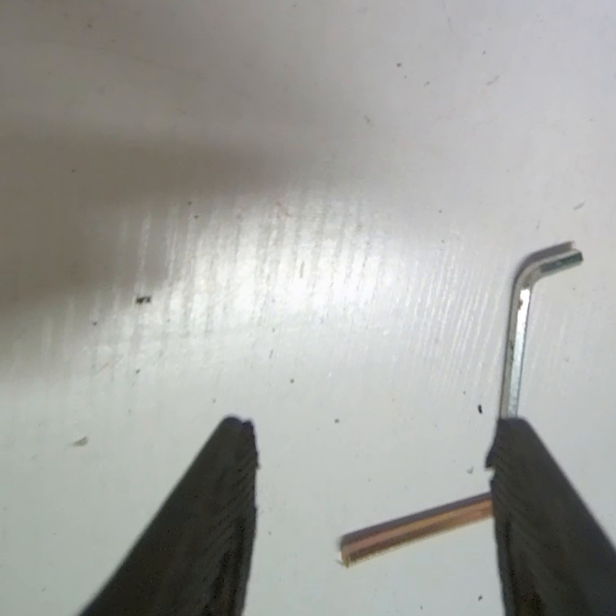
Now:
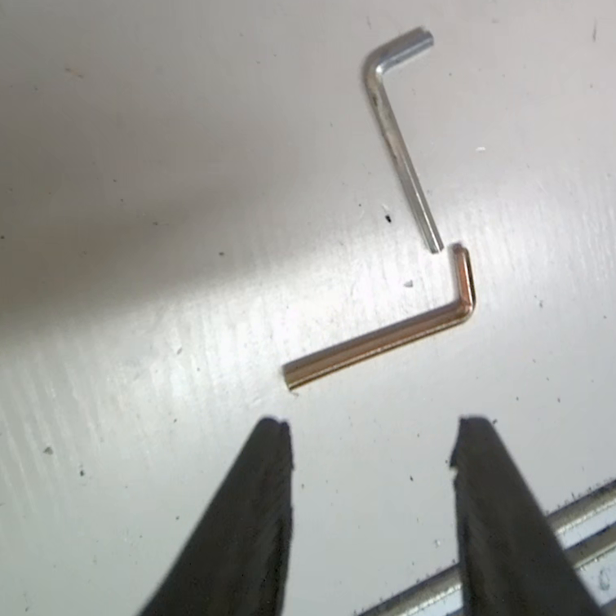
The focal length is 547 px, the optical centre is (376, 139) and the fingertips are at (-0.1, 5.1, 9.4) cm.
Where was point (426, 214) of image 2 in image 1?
[512, 413]
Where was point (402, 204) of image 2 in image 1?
[495, 398]
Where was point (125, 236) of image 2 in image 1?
[259, 389]
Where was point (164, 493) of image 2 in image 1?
out of view
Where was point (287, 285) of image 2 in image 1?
[378, 459]
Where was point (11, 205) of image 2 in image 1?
[161, 337]
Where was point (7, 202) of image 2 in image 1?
[158, 334]
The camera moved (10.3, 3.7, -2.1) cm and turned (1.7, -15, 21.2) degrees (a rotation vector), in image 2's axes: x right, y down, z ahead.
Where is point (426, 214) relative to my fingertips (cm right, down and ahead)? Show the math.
In image 1: (512, 413)
Lens distortion: small
With the camera's turn undone = (512, 413) rotated by (-1.7, 15, -21.2) degrees = (792, 365)
Disparity in x = 792 - 426 = 366 px
Pixels from centre = 792 - 376 = 416 px
Depth = (focal length · move right - pixels from centre · move ahead) / disparity = (547 · 10.3 - 416 · (-2.1)) / 366 = (5634.1 - (-873.6)) / 366 = 6507.7 / 366 = 17.8 cm
Right of the camera = (x - centre x) · depth / focal length = (426 - 376) · 17.8 / 547 = 1.6 cm
Down from the camera = (y - centre y) · depth / focal length = (214 - 139) · 17.8 / 547 = 2.4 cm
From the fingertips = (right, down, depth) - fingertips = (1.6, 2.4, 17.8) - (-0.1, 5.1, 9.4) = (1.7, -2.7, 8.4) cm
Between the fingers? no
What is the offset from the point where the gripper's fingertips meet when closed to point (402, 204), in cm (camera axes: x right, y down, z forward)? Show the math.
In image 1: (495, 398)
Lens distortion: small
With the camera's turn undone = (495, 398) rotated by (-1.7, 15, -21.2) degrees = (764, 354)
Disparity in x = 764 - 402 = 362 px
Pixels from centre = 764 - 376 = 388 px
Depth = (focal length · move right - pixels from centre · move ahead) / disparity = (547 · 10.3 - 388 · (-2.1)) / 362 = (5634.1 - (-814.8)) / 362 = 6448.9 / 362 = 17.8 cm
Right of the camera = (x - centre x) · depth / focal length = (402 - 376) · 17.8 / 547 = 0.8 cm
Down from the camera = (y - centre y) · depth / focal length = (204 - 139) · 17.8 / 547 = 2.1 cm
From the fingertips = (right, down, depth) - fingertips = (0.8, 2.1, 17.8) - (-0.1, 5.1, 9.4) = (0.9, -3.0, 8.4) cm
Between the fingers? no
